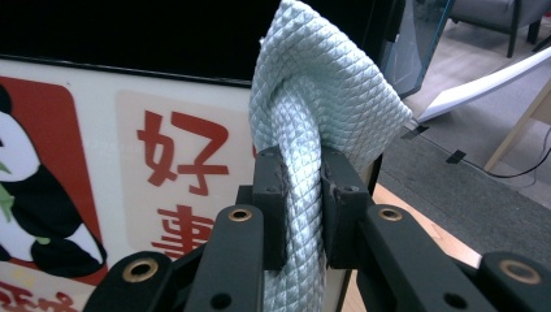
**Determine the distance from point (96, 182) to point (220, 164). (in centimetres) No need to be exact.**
7 centimetres

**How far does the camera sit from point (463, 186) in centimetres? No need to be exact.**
133 centimetres

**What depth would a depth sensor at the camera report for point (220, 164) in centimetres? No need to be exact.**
14 centimetres

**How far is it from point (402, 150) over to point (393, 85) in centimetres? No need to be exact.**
42 centimetres

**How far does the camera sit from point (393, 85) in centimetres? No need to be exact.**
167 centimetres

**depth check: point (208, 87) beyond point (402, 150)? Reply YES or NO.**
NO

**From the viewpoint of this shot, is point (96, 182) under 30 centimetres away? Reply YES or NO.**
YES

